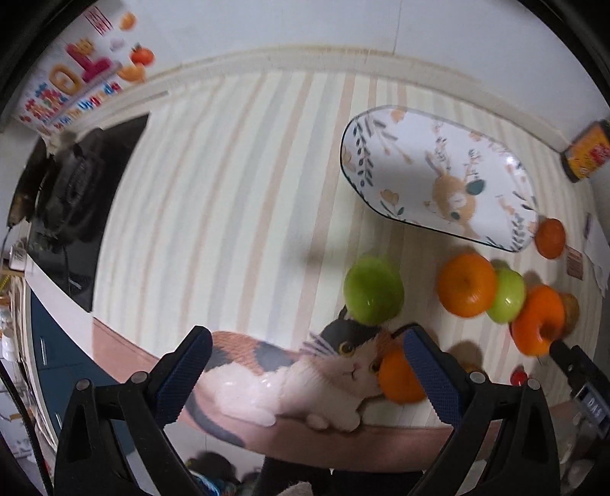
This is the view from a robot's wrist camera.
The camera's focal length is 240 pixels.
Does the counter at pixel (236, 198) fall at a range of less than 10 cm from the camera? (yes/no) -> No.
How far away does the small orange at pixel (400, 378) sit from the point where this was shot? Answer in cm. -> Depth: 17.3 cm.
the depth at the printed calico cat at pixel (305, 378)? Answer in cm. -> Its depth is about 22.5 cm.
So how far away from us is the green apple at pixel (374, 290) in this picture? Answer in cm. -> 18.7 cm from the camera.
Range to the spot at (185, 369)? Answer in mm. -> I'd say 78 mm.
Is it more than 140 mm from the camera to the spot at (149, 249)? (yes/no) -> Yes.
